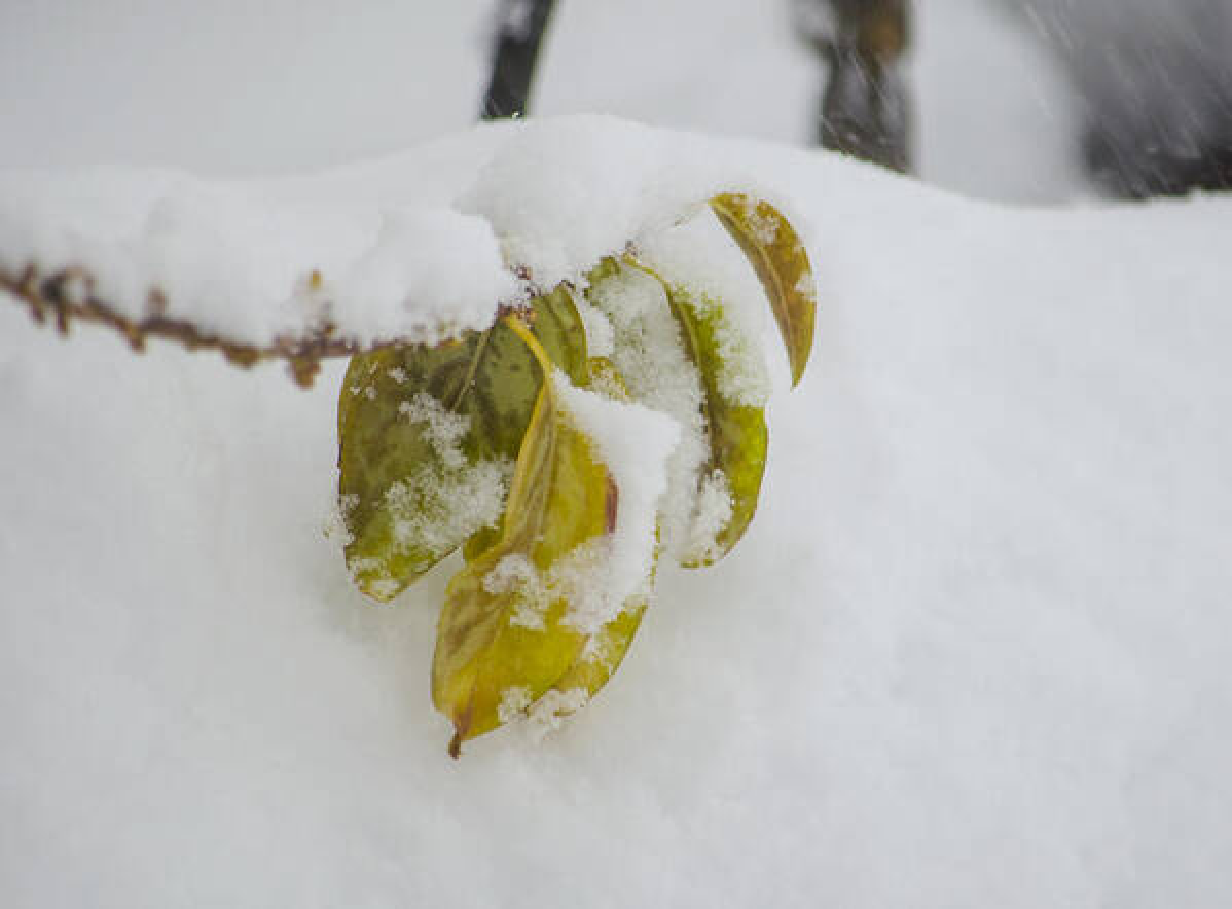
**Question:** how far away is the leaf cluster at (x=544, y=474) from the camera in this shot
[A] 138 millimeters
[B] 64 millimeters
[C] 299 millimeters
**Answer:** A

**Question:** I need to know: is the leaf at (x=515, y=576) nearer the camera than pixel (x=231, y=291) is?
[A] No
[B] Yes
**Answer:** A

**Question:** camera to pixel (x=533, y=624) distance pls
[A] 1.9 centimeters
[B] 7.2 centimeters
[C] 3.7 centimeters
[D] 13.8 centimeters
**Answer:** D

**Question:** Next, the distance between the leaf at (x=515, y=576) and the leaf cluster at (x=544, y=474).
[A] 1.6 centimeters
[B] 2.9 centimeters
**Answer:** A

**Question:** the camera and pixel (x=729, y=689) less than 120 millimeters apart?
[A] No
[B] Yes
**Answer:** A

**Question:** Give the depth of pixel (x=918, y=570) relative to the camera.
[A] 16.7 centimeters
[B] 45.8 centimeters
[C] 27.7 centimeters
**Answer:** A

